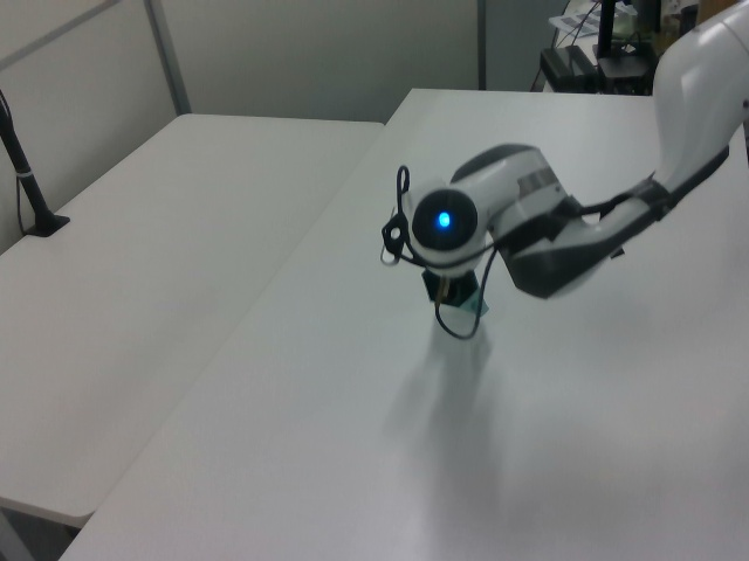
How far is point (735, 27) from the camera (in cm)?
70.6
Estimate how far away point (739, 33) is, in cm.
70.3
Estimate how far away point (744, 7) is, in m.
0.715
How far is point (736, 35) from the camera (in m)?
0.706
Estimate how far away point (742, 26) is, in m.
0.704
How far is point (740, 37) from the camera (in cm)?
70.1
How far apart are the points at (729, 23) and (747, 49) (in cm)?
3.3
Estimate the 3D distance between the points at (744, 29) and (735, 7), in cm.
3.8
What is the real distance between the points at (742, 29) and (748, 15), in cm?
1.7
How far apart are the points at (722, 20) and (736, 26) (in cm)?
1.8
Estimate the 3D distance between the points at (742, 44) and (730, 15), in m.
0.036
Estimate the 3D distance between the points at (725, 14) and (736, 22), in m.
0.022
